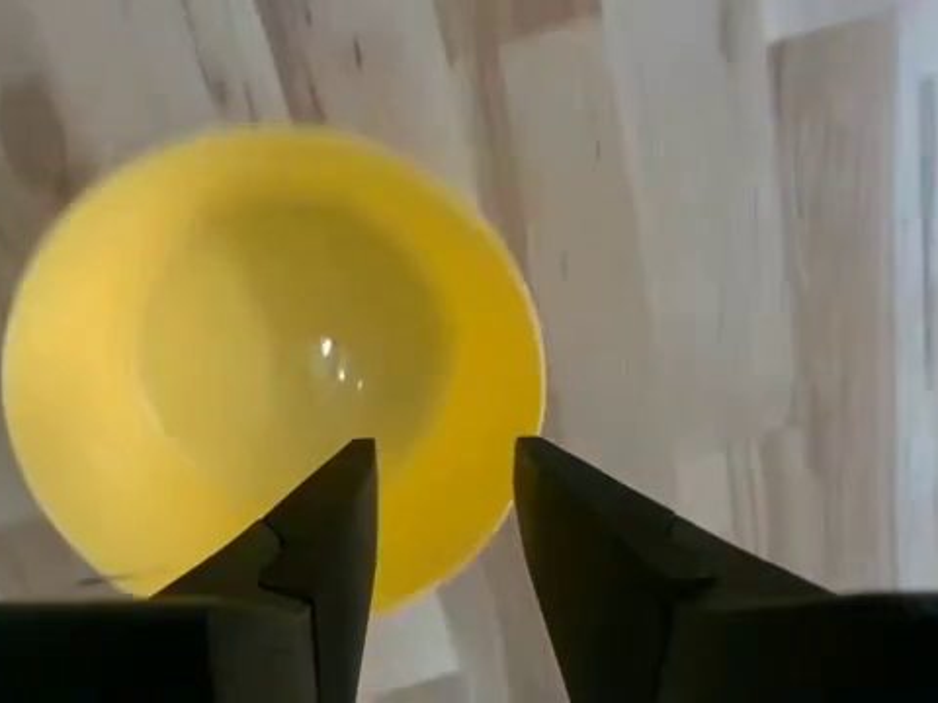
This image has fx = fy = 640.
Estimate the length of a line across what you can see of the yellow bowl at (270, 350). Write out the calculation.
True size ~ 12.2 cm
Edges: (5, 346), (545, 384)
Apparent size = sqrt((545 - 5)**2 + (384 - 346)**2) = 541 px
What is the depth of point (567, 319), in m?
0.195
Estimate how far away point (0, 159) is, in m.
0.168
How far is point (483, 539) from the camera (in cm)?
15.8
